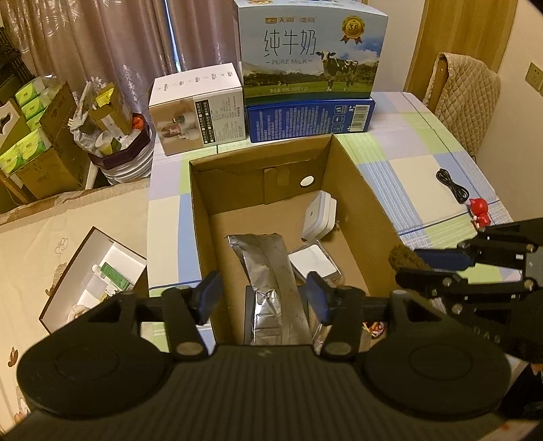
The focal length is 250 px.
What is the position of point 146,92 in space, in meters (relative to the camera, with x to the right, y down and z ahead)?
(-0.727, -0.750, 1.305)

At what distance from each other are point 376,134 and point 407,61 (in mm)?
360

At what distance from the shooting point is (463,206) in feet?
1.392

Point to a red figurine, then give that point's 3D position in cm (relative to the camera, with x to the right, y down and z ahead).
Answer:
(479, 212), at (44.4, -0.5, 38.3)

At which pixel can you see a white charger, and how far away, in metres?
[320,217], 0.348 metres

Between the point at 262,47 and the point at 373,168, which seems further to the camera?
the point at 373,168

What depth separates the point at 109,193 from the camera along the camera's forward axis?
815 millimetres

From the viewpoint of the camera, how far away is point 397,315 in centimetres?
7.2

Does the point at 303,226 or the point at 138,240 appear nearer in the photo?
the point at 303,226

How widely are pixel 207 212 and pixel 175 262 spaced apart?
0.323 ft

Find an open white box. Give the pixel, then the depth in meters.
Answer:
(98, 271), 0.613 meters

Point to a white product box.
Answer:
[197, 112]

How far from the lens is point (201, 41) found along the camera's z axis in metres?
1.131

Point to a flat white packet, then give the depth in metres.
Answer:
(314,263), 0.337 metres

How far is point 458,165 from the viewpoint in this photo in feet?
1.609

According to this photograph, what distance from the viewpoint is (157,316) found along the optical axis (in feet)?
0.288

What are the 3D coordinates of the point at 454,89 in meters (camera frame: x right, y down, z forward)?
(0.640, -0.422, 0.596)

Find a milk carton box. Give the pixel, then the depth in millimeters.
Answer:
[305, 54], 375 millimeters

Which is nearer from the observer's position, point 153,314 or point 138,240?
point 153,314

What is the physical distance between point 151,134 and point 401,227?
106.9 centimetres

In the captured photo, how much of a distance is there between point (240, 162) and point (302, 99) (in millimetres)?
221

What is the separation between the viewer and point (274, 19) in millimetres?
314

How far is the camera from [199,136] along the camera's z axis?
1.608 feet
